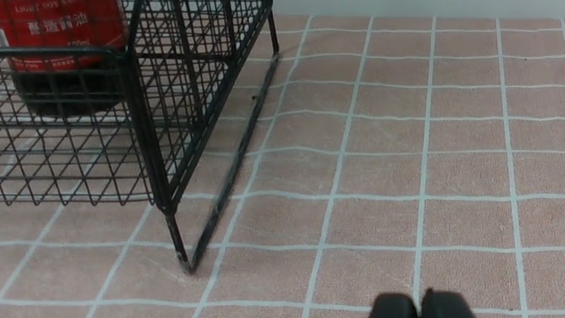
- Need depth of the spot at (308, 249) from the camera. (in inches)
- about 14.3 inches
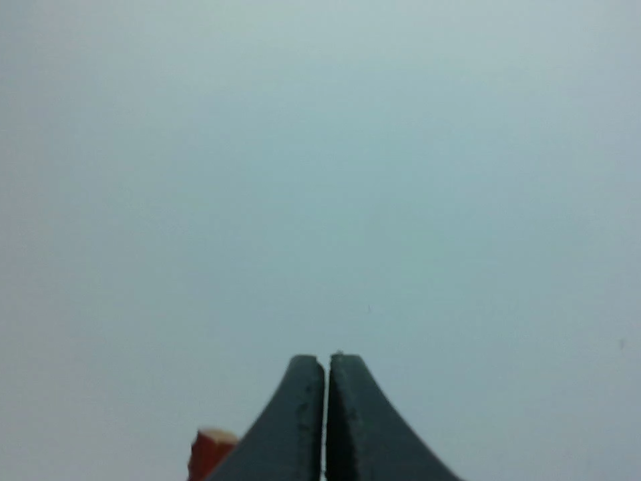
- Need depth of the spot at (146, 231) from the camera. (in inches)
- about 13.2 inches
